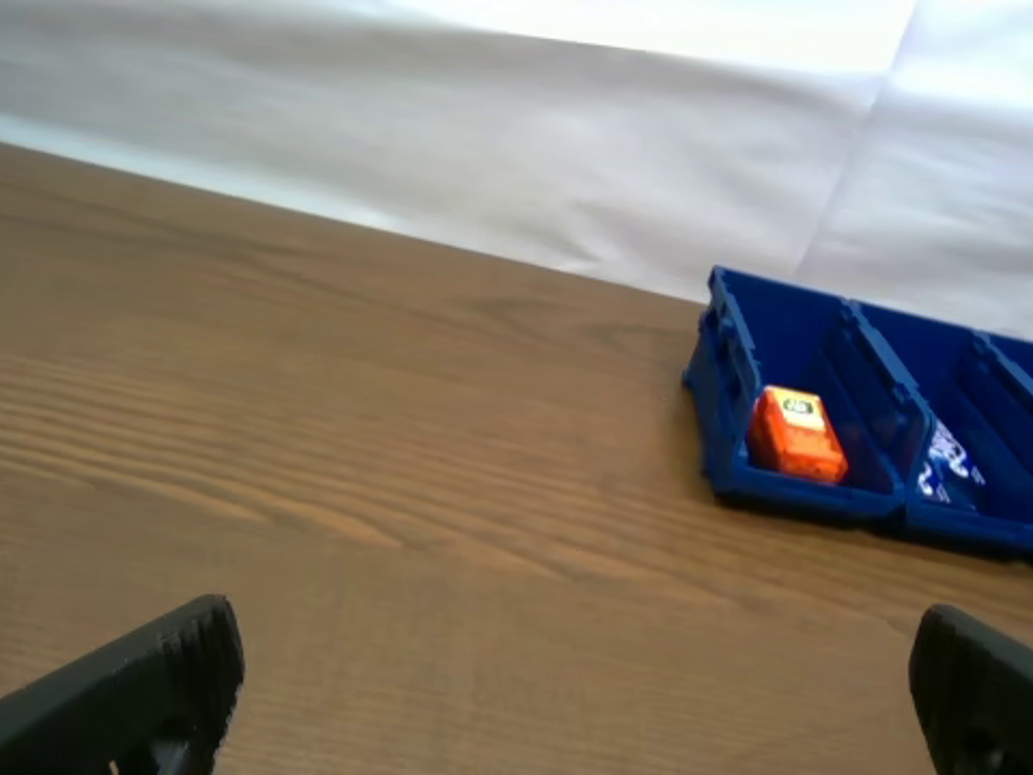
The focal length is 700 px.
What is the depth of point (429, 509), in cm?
34.4
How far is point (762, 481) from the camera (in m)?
0.376
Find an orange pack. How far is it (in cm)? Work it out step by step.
Location: (795, 444)
Edge pixels: (752, 423), (838, 443)
Span in pixels = √((838 - 752)² + (443 - 423)²) = 88 px
True span ≈ 4.8 cm
Distance from the camera = focal length · true span / span in pixels = 700 · 4.8 / 88 = 38.2 cm
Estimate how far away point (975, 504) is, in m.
0.432
